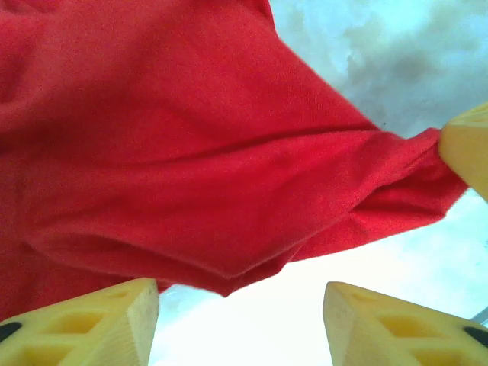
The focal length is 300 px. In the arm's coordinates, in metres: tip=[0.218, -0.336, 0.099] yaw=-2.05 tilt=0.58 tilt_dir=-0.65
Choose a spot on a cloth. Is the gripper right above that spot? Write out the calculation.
Cloth: pixel (175, 149)
Going straight down, the gripper lands at: (233, 277)
Gap right in the image ~ -0.025 m
Gap up in the image ~ 0.056 m
Image right, in the arm's axes = (cos(yaw), sin(yaw)) = (cos(-2.05), sin(-2.05)) = (-0.461, -0.887)
Image up, in the arm's axes = (-sin(yaw), cos(yaw)) = (0.887, -0.461)
Move = gap right * image right + gap up * image up = -0.025 * (-0.461, -0.887) + 0.056 * (0.887, -0.461) = (0.061, -0.004) m
New position = tip + move = (0.218, -0.336) + (0.061, -0.004) = (0.279, -0.340) m
Distance to move = sqrt(0.061**2 + (-0.004)**2) = 0.061 m
Lined up (within 0.02 m)? 0.061 >= 0.02, so no
